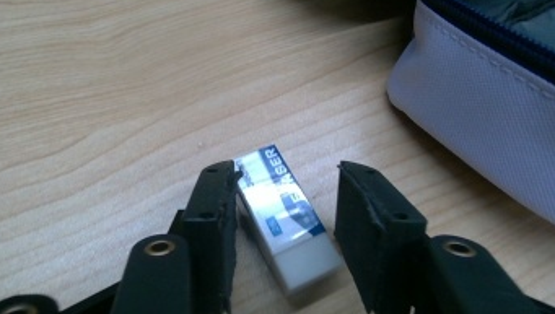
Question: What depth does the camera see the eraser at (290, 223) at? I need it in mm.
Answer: The eraser at (290, 223) sits about 100 mm away.

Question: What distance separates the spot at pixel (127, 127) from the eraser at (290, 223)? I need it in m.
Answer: roughly 0.071 m

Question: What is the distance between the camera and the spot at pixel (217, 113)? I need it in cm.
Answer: I'd estimate 13.4 cm.

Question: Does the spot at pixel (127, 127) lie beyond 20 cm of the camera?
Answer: No

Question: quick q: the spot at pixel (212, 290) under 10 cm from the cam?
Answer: Yes

